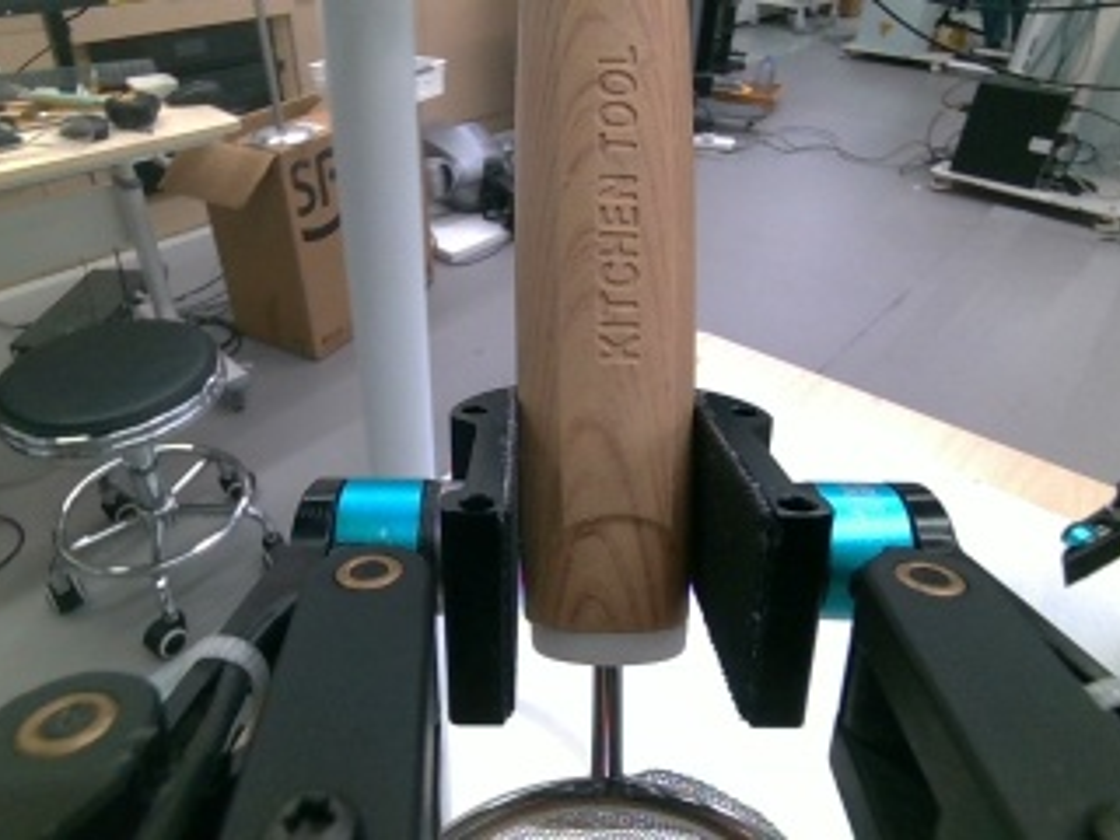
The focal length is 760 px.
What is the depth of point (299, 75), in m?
2.260
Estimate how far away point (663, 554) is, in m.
0.098
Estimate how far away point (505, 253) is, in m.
2.529
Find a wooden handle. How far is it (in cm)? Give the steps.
Pixel: (607, 267)
Opposite edges: (519, 332), (691, 332)
Size in pixels = 691 - 519 = 172 px
Actual size ≈ 2.2 cm
Depth = focal length × actual size / size in pixels = 760 × 2.2 / 172 = 9.7 cm
